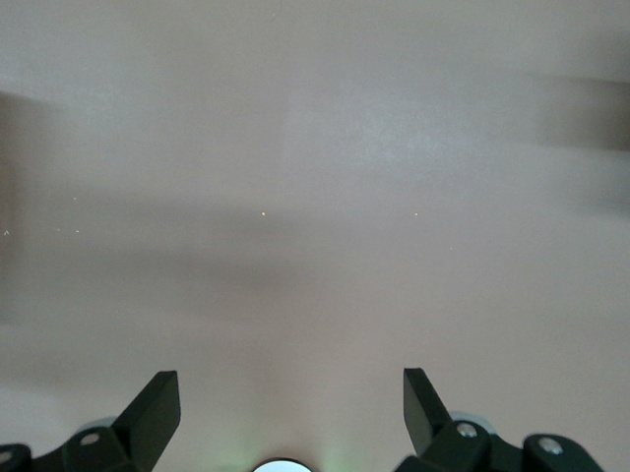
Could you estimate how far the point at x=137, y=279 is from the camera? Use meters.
Maybe 0.649 m.

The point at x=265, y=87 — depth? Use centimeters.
Approximately 58.0 cm.

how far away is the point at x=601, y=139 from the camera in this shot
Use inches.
Roughly 22.7 in.

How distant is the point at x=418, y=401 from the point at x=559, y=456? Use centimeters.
My estimate is 4.3 cm.

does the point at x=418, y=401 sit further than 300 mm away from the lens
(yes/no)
No.

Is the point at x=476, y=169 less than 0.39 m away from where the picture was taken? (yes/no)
No.

